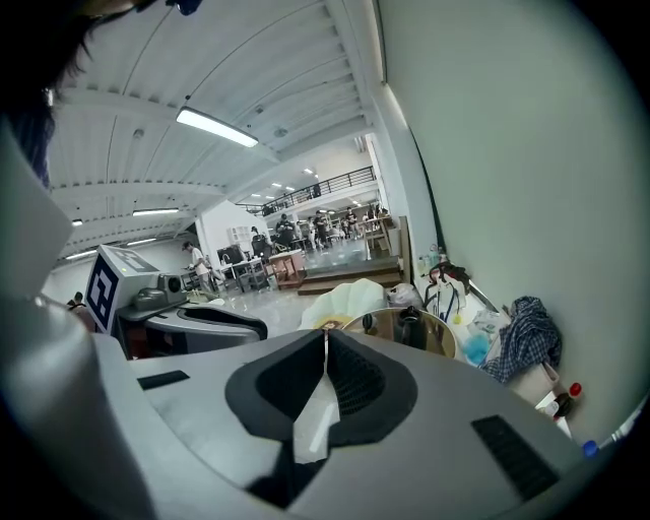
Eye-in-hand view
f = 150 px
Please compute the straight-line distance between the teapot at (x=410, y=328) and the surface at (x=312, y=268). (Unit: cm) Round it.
About 302 cm
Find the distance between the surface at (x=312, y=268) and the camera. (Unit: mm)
About 3437 mm
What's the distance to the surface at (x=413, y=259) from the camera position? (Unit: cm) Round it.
About 166 cm
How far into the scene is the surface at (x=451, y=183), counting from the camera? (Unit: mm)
About 818 mm
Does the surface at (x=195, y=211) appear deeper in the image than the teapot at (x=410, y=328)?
Yep
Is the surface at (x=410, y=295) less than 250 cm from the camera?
Yep
